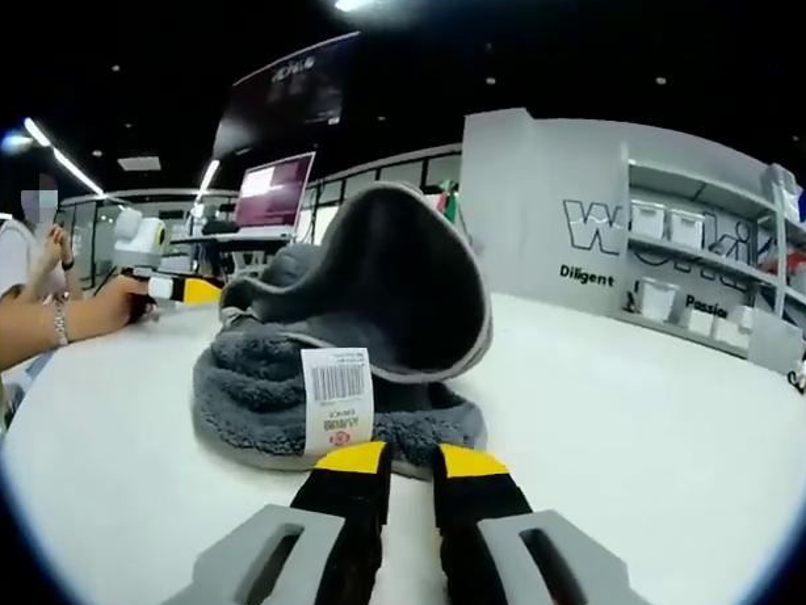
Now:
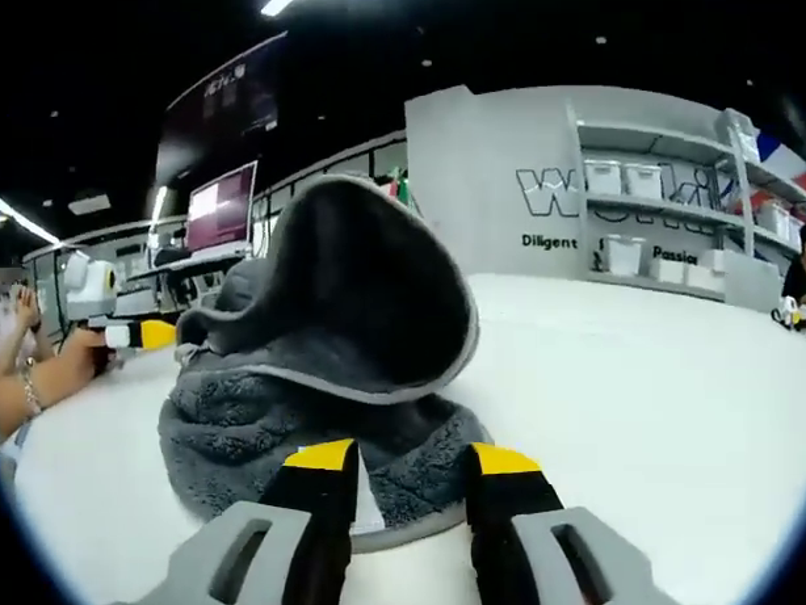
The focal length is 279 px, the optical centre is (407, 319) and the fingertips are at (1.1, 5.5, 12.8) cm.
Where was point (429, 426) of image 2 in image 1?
[434, 409]
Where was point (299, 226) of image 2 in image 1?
[354, 222]
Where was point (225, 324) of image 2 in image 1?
[269, 296]
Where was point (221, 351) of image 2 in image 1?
[262, 318]
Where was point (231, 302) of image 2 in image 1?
[277, 278]
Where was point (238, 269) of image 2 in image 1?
[288, 250]
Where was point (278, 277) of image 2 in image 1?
[327, 264]
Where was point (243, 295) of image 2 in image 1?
[290, 274]
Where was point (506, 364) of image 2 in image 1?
[517, 374]
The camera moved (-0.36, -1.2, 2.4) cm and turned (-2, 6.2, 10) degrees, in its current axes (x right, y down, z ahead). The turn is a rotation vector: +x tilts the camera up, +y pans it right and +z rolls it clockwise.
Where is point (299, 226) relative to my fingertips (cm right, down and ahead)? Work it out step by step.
In image 1: (354, 222)
Lens distortion: small
With the camera's turn undone = (354, 222) rotated by (2, -6.2, -10) degrees = (303, 222)
Shift in x = 303 − 299 = 4 px, too small to triangulate
Depth ≈ 14.3 cm
Right of the camera ≈ -6.1 cm
Down from the camera ≈ -5.3 cm
From the fingertips = (right, down, depth) − fingertips = (-6.1, -5.3, 14.3) − (1.1, 5.5, 12.8) = (-7.2, -10.8, 1.5) cm
Between the fingers? no
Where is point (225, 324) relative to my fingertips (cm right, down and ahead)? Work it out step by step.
In image 1: (269, 296)
Lens distortion: too large to triangulate
Depth ≈ 17.1 cm
Right of the camera ≈ -13.2 cm
Down from the camera ≈ 0.4 cm
From the fingertips = (right, down, depth) − fingertips = (-13.2, 0.4, 17.1) − (1.1, 5.5, 12.8) = (-14.3, -5.1, 4.3) cm
Between the fingers? no
